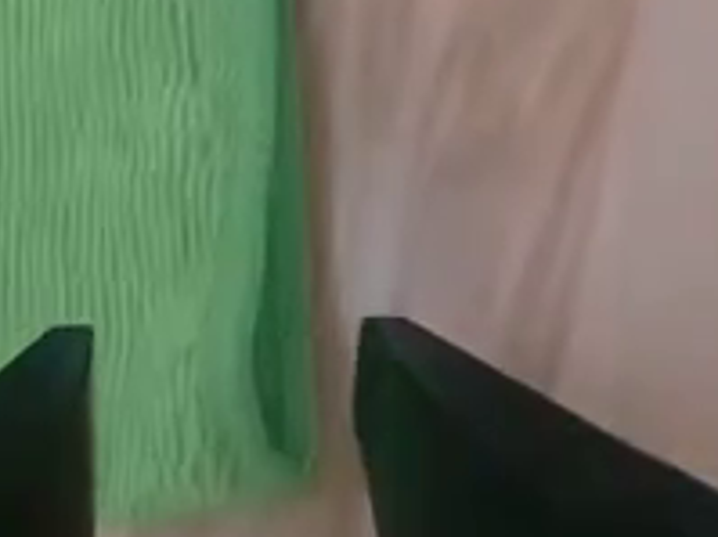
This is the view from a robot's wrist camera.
The scene depth at the spot at pixel (492,412) is 8.8 centimeters.
The actual distance between the spot at pixel (218,221) and the spot at pixel (492,412) is close to 6.8 centimeters.
The depth of the spot at pixel (218,221) exceeds that of the spot at pixel (467,373) by 5.1 centimeters.
The spot at pixel (268,412) has a depth from the camera of 14.5 centimeters.
